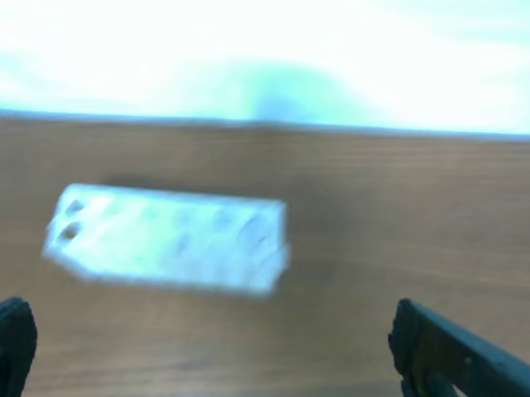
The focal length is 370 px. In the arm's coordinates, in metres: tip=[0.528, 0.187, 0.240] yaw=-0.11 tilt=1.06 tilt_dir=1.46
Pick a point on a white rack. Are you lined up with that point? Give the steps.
White rack: pixel (168, 241)
Where the gripper would land if lowered straight down: (232, 369)
Offset right in the image ≈ -0.049 m
Offset up in the image ≈ 0.084 m
Image right, in the arm's axes = (cos(yaw), sin(yaw)) = (cos(-0.11), sin(-0.11)) = (0.994, -0.110)
Image up, in the arm's axes = (-sin(yaw), cos(yaw)) = (0.110, 0.994)
Move = offset right · image right + offset up · image up = -0.049 · (0.994, -0.110) + 0.084 · (0.110, 0.994) = (-0.039, 0.089) m
Target = tip + move = (0.528, 0.187) + (-0.039, 0.089) = (0.489, 0.276) m
Distance to move = √((-0.039)² + 0.089²) = 0.097 m
Lined up (within 0.02 m)? 0.097 ≥ 0.02, so no
